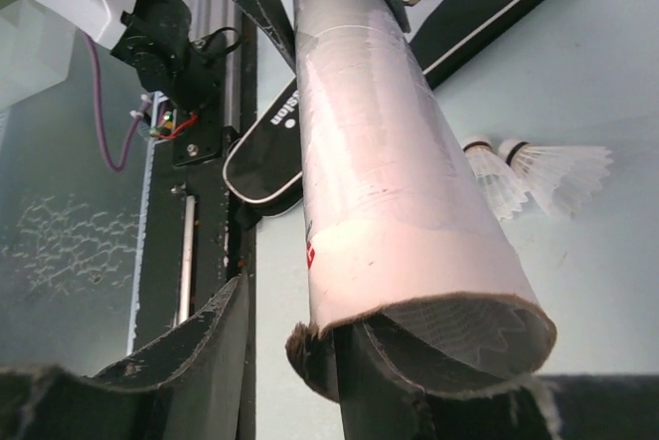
Q: Would the gripper still be short of the white shuttlecock @ 561,171 after advancing 6 cm in the direction it points? (Y/N)
A: Y
Q: Where does the white tube @ 414,259 sit laterally compared with the fingertips? Answer in a sentence.
A: With respect to the gripper tips, the lateral displacement of the white tube @ 414,259 is 3.1 cm to the right.
Q: Give the lateral move that would center the gripper on the white shuttlecock @ 561,171. Answer in a sentence.
A: The left/right displacement of the white shuttlecock @ 561,171 relative to the tool tip is 20.1 cm to the right.
